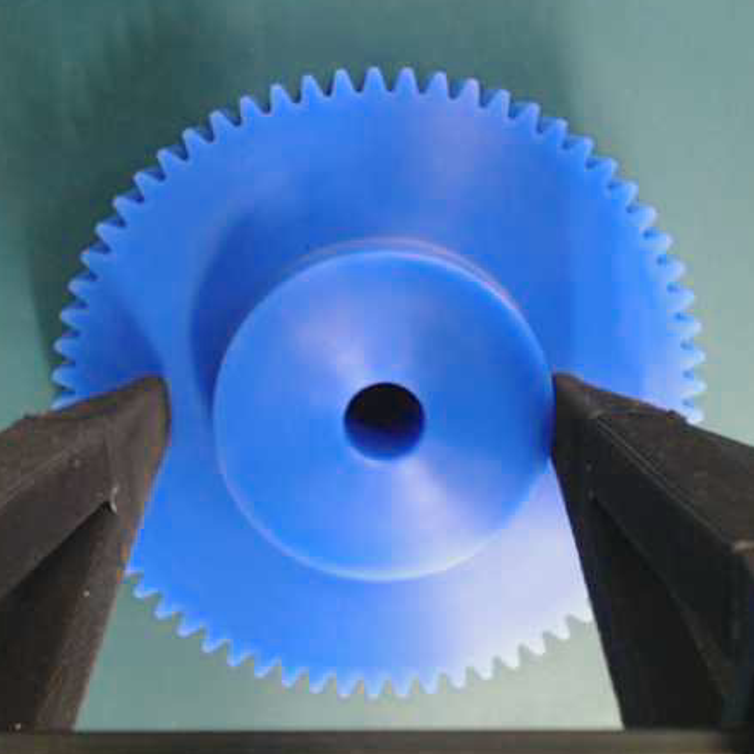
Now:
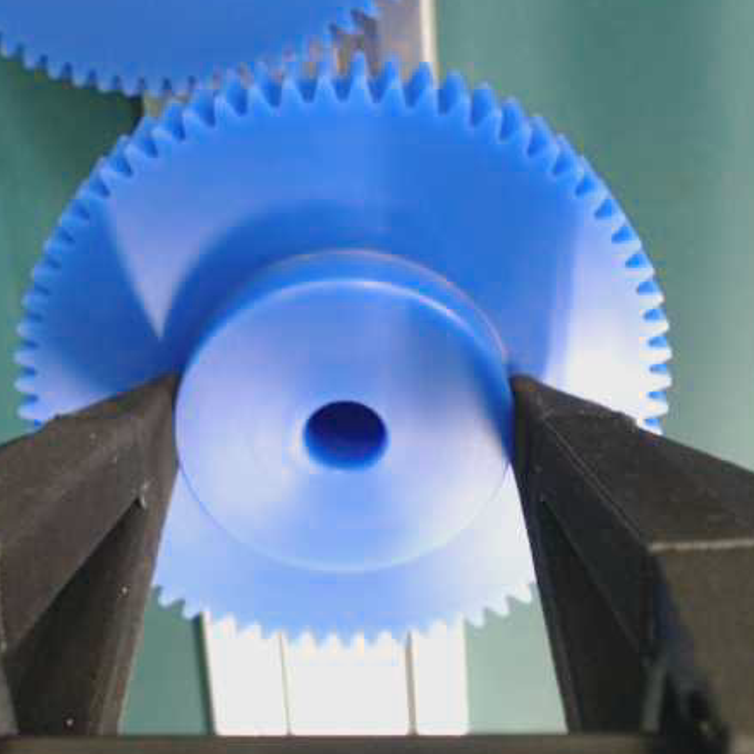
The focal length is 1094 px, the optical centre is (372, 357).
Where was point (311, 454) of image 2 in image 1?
moved
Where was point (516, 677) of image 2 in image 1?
hidden
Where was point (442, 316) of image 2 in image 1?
moved
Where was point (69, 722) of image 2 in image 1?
on the gripper
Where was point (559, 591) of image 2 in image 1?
on the gripper
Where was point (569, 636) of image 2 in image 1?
on the gripper
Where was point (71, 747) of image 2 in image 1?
on the gripper
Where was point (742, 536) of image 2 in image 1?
on the gripper
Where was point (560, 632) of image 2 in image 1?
on the gripper
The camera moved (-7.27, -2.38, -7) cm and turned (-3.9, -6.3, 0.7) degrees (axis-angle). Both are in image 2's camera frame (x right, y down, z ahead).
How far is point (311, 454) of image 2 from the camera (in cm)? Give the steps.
Same point in image 1: it moved, so can't triangulate
Depth by eye ≈ 15.9 cm
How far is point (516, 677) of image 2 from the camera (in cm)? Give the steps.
Same point in image 1: hidden, so can't triangulate
Depth by eye ≈ 27.8 cm
